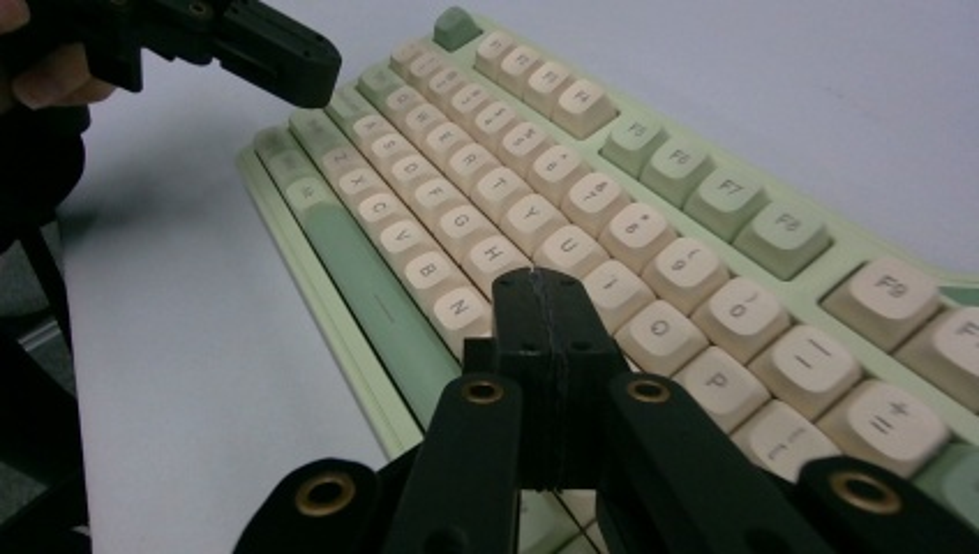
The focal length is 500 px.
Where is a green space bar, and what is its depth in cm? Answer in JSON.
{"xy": [416, 358], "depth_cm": 14.3}
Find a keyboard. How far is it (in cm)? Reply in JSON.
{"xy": [476, 167], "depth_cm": 18.2}
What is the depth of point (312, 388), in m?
0.175
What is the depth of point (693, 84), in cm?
23.5
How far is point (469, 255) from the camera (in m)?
0.159
